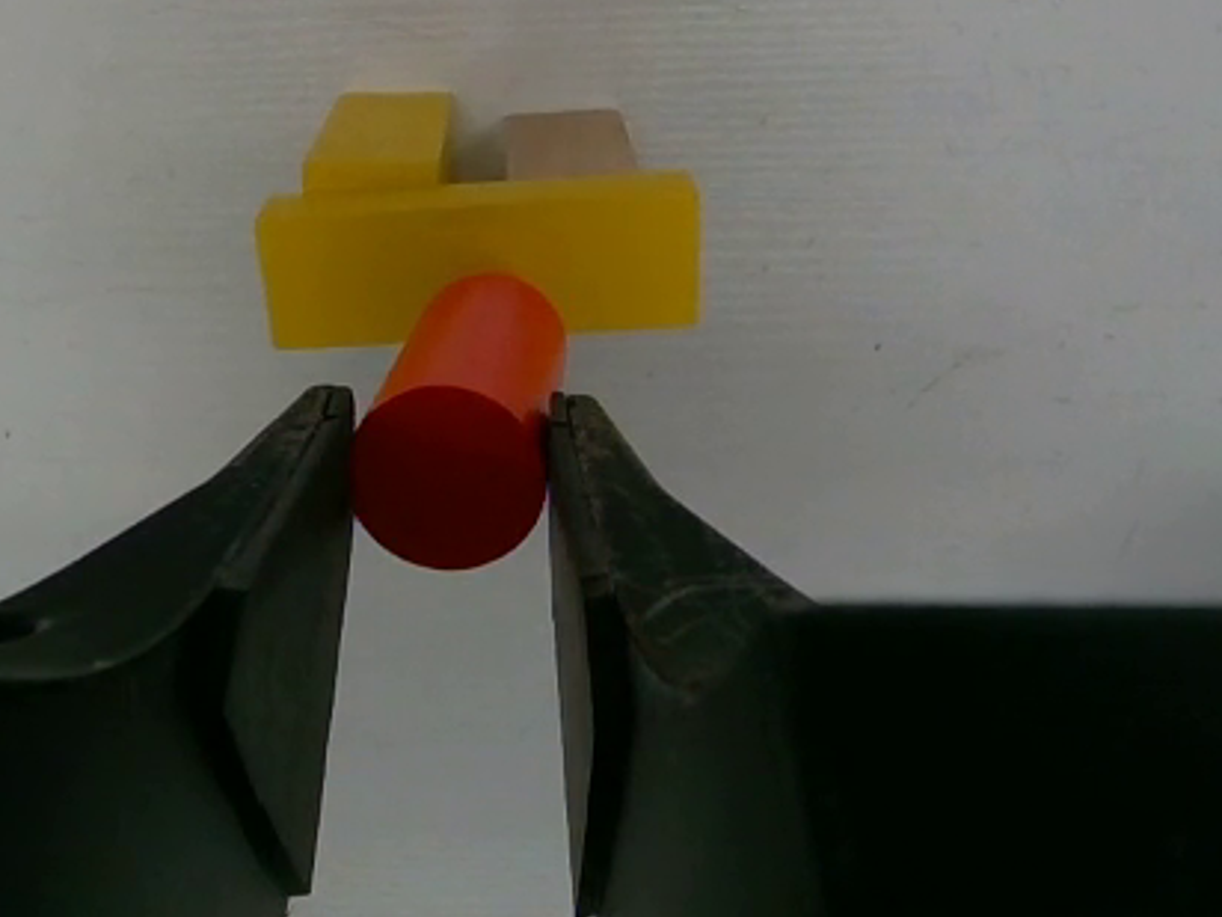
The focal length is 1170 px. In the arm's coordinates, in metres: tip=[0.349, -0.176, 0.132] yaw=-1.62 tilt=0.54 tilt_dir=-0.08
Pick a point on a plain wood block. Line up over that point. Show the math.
Plain wood block: pixel (567, 140)
Going straight down, the gripper lands at: (451, 418)
Error right in the picture ≈ 0.021 m
Error up in the picture ≈ 0.015 m
Picture right, in the arm's axes = (cos(yaw), sin(yaw)) = (cos(-1.62), sin(-1.62)) = (-0.049, -0.999)
Picture up, in the arm's axes = (-sin(yaw), cos(yaw)) = (0.999, -0.049)
Move = error right · picture right + error up · picture up = 0.021 · (-0.049, -0.999) + 0.015 · (0.999, -0.049) = (0.014, -0.022) m
New position = tip + move = (0.349, -0.176) + (0.014, -0.022) = (0.363, -0.198) m
Distance to move = √(0.014² + (-0.022)²) = 0.026 m
Lined up to begin with (within 0.02 m)? 0.026 ≥ 0.02, so no
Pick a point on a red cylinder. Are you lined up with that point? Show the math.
Red cylinder: pixel (455, 419)
Going straight down, the gripper lands at: (451, 418)
Error right in the picture ≈ 0.002 m
Error up in the picture ≈ 0.007 m
Picture right, in the arm's axes = (cos(yaw), sin(yaw)) = (cos(-1.62), sin(-1.62)) = (-0.049, -0.999)
Picture up, in the arm's axes = (-sin(yaw), cos(yaw)) = (0.999, -0.049)
Move = error right · picture right + error up · picture up = 0.002 · (-0.049, -0.999) + 0.007 · (0.999, -0.049) = (0.007, -0.002) m
New position = tip + move = (0.349, -0.176) + (0.007, -0.002) = (0.356, -0.178) m
Distance to move = √(0.007² + (-0.002)²) = 0.007 m
Lined up (within 0.02 m)? 0.007 < 0.02, so yes
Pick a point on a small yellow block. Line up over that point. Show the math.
Small yellow block: pixel (381, 135)
Going straight down, the gripper lands at: (451, 418)
Error right in the picture ≈ -0.015 m
Error up in the picture ≈ 0.018 m
Picture right, in the arm's axes = (cos(yaw), sin(yaw)) = (cos(-1.62), sin(-1.62)) = (-0.049, -0.999)
Picture up, in the arm's axes = (-sin(yaw), cos(yaw)) = (0.999, -0.049)
Move = error right · picture right + error up · picture up = -0.015 · (-0.049, -0.999) + 0.018 · (0.999, -0.049) = (0.019, 0.014) m
New position = tip + move = (0.349, -0.176) + (0.019, 0.014) = (0.368, -0.162) m
Distance to move = √(0.019² + 0.014²) = 0.024 m
Lined up to begin with (within 0.02 m)? 0.024 ≥ 0.02, so no
